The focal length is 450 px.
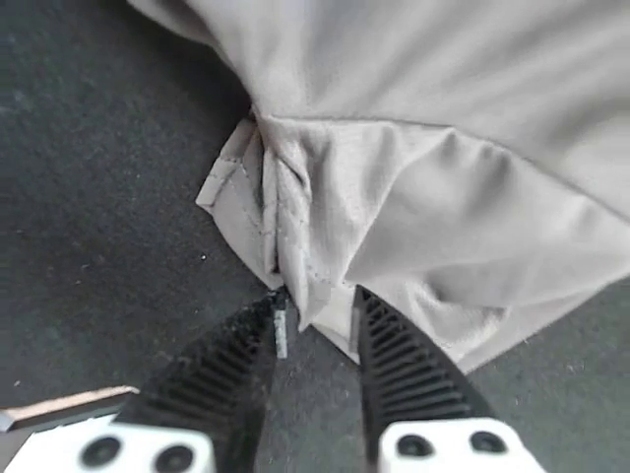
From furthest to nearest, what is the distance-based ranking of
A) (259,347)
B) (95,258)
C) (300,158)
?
(95,258) → (300,158) → (259,347)

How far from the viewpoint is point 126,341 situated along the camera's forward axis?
0.194 meters

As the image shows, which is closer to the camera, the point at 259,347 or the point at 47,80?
the point at 259,347

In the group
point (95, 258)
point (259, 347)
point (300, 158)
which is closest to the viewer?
point (259, 347)

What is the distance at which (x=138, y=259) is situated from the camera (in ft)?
0.590

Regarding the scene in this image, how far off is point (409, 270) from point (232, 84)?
90mm

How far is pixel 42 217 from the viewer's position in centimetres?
17.2

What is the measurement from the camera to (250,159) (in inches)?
6.20

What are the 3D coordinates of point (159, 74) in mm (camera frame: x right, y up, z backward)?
(-51, 53, -153)

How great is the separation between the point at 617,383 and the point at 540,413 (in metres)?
0.038

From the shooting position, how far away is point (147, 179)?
167 millimetres

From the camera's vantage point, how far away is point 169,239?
6.96 inches

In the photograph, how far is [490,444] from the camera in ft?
0.258

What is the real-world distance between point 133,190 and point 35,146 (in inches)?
1.44

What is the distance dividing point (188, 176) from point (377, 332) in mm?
95

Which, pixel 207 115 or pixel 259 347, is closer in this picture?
pixel 259 347

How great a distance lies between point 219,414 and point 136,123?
0.370ft

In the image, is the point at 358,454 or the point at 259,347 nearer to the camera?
the point at 259,347

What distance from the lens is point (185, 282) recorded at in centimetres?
18.4

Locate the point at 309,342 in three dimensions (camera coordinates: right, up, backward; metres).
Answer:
(0.000, -0.049, -0.198)

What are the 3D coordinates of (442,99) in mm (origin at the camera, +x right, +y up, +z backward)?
(41, 41, -140)

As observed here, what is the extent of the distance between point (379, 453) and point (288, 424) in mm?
152

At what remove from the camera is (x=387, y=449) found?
0.245 feet
